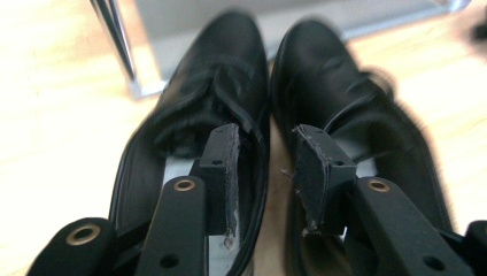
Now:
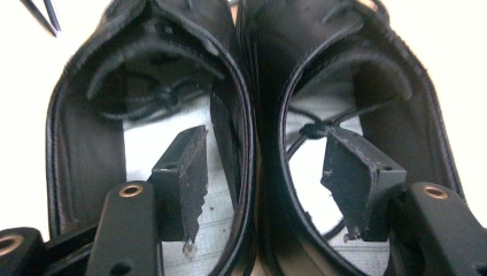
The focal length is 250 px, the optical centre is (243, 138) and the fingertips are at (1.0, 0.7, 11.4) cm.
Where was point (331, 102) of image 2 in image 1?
[352, 147]
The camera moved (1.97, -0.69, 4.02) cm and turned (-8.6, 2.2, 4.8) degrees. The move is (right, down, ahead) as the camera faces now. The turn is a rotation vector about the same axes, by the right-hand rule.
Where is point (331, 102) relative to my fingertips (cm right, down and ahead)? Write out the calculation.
In image 1: (352, 147)
Lens distortion: small
Without the rotation = (352, 147) rotated by (8.6, -2.2, -4.8) degrees = (340, 101)
Disparity in x = 340 − 331 = 9 px, too small to triangulate
Estimated depth ≈ 20.1 cm
Right of the camera = (x − centre x) × depth / focal length = (331 − 243) × 20.1 / 250 = 7.1 cm
Down from the camera = (y − centre y) × depth / focal length = (102 − 138) × 20.1 / 250 = -2.9 cm
Offset = (right, down, depth) − fingertips = (7.1, -2.9, 20.1) − (1.0, 0.7, 11.4) = (6.1, -3.6, 8.7) cm
Between the fingers? no
